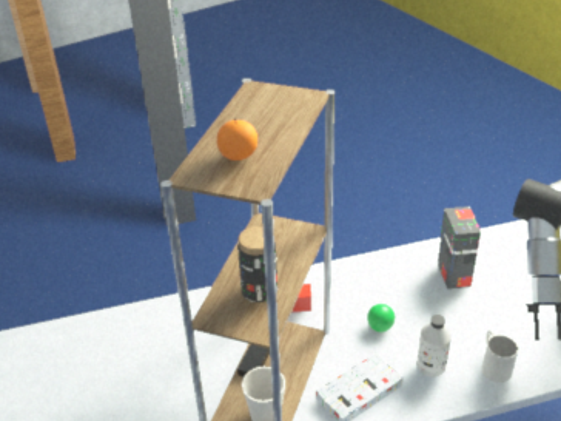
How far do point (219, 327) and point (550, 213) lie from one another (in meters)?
0.707

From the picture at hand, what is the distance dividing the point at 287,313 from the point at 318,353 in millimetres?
369

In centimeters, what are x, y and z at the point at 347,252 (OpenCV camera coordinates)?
(27.3, 16.9, 292.3)

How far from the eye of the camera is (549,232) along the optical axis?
145.9 cm

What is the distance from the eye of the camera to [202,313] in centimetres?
129.7

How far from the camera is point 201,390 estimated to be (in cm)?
137.8

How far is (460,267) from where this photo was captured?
173.2cm

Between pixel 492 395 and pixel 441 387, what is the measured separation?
106 mm

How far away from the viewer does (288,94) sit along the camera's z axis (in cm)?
127.9

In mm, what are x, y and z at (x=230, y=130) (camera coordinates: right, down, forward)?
(-76, -122, 1085)

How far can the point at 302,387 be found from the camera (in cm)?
154.8

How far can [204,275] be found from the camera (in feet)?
9.323

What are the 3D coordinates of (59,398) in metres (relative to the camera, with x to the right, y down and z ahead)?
(-0.476, 0.404, 1.553)

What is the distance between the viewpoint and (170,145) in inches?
111.97

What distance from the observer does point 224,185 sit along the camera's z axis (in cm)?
107.0
